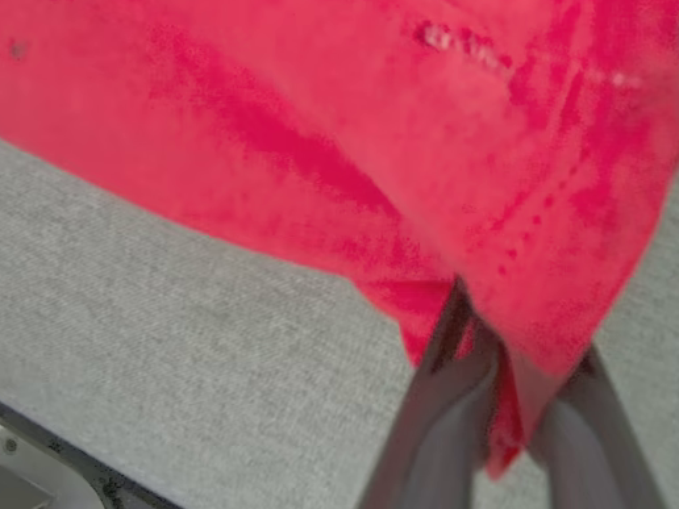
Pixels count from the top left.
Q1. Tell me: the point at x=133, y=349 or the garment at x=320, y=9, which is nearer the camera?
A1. garment at x=320, y=9

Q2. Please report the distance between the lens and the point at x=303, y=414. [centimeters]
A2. 17

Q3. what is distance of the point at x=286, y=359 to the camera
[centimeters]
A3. 17

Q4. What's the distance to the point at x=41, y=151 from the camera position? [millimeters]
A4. 182

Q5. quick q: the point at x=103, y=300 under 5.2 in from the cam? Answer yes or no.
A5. no

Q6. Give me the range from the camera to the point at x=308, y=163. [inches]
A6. 6

